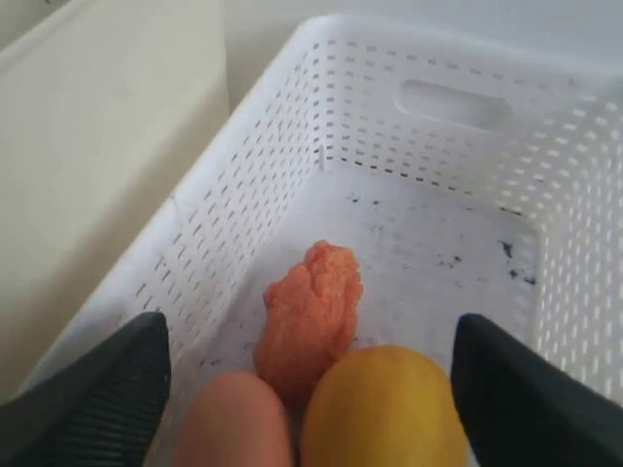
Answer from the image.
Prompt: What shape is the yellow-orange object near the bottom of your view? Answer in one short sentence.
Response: It looks rounded.

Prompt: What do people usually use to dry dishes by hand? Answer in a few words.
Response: A dish towel.

Prompt: Along the gripper's forward direction, how far do the fingertips have left to the white basket at column 244, row 224 (cm)? No need to be exact.
Response: 9 cm

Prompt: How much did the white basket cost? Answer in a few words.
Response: Can't tell from the photo.

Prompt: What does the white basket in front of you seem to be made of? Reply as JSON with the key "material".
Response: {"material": "plastic"}

Prompt: Need the left-right offset of the white basket at column 244, row 224 wrt the fingertips. Give it in cm. No need to be exact.
Response: left by 3 cm

